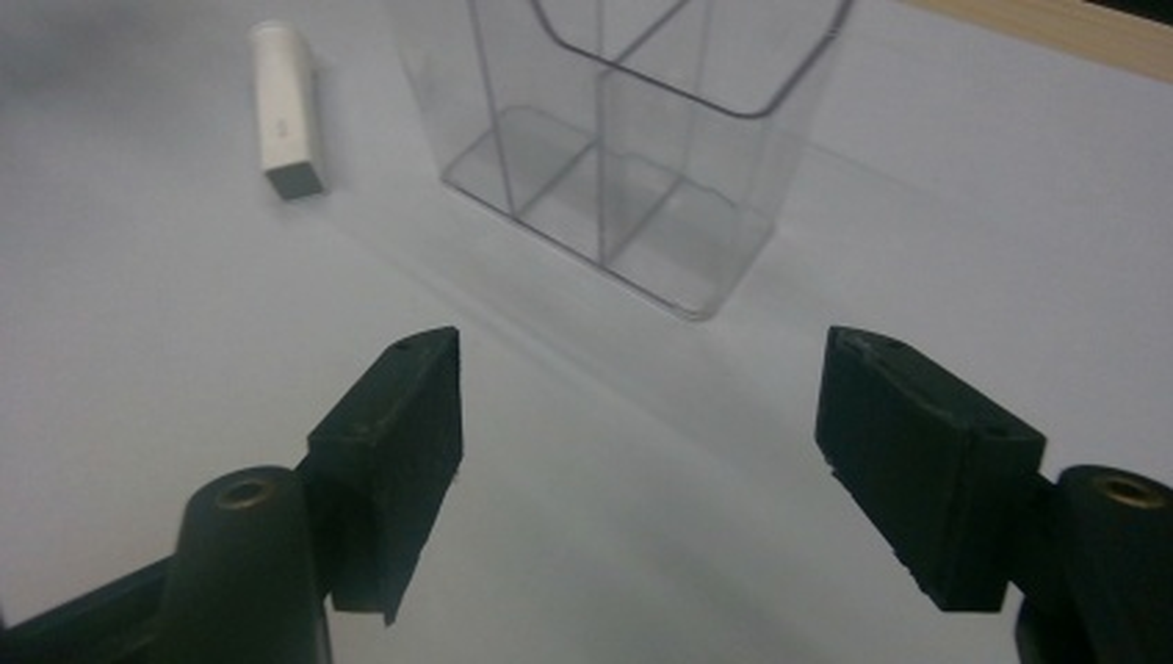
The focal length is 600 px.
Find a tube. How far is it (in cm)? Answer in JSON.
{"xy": [286, 112], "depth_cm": 24.1}
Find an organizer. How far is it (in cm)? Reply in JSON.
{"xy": [643, 131], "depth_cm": 15.3}
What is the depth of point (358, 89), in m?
0.283
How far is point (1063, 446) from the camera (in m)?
0.181
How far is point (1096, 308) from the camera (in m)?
0.207
